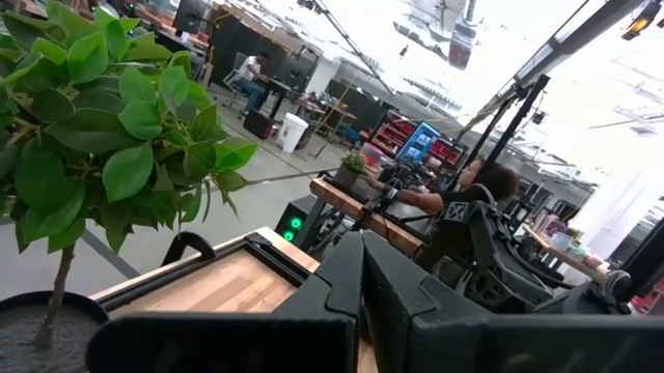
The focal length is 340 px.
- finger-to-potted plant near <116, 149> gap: 0.19 m
